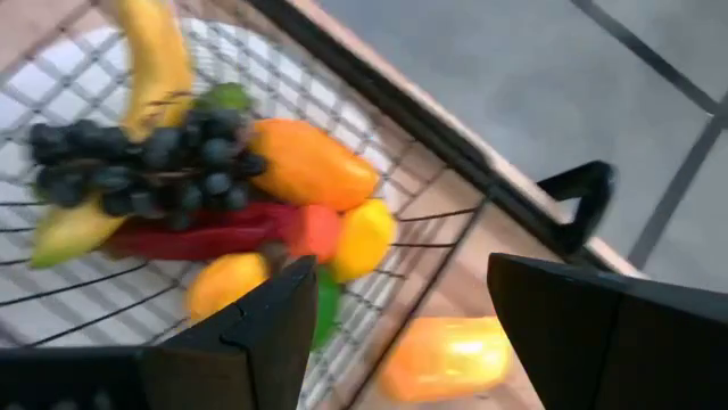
grip width for the orange mango near (313, 165) ... 6.0 cm
object length the orange mango near (313, 165) ... 9.5 cm
measured distance the red chilli near (205, 232) to the banana near (154, 51) ... 13.0 cm
distance from camera to the orange mango near (313, 165) ... 27.2 cm
